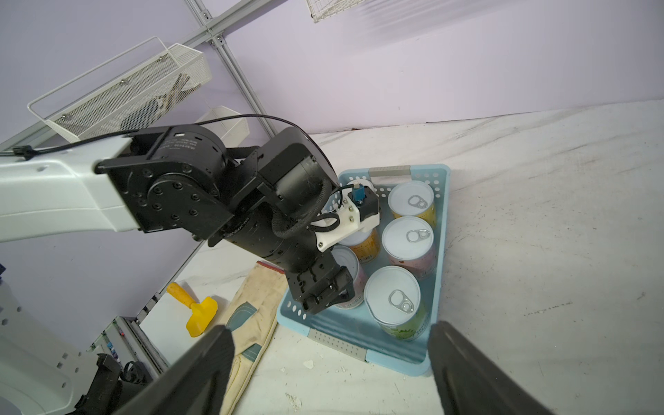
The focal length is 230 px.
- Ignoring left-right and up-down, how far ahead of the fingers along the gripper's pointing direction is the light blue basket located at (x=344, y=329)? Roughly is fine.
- 18 cm.
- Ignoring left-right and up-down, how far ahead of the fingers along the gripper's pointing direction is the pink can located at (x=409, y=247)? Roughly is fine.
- 22 cm.
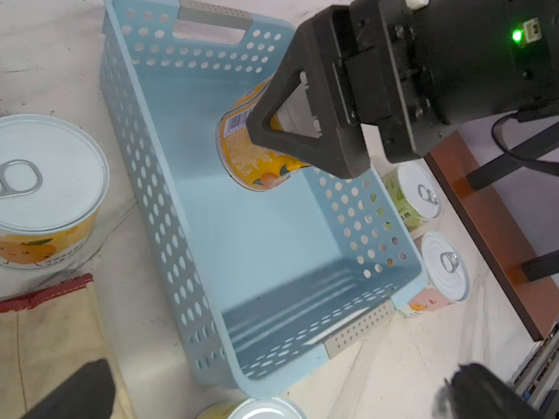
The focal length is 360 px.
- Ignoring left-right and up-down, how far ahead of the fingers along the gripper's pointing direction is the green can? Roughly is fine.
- 32 cm.
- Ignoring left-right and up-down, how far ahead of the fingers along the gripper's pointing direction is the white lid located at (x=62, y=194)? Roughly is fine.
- 12 cm.
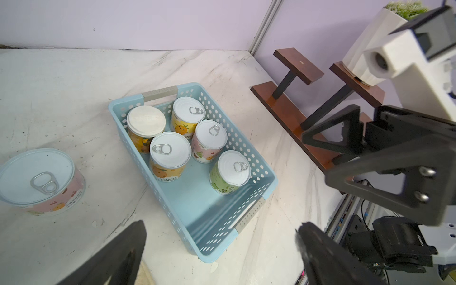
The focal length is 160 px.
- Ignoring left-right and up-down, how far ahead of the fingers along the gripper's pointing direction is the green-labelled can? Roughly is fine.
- 20 cm.
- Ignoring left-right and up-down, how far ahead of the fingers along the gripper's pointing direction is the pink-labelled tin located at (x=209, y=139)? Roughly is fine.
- 25 cm.
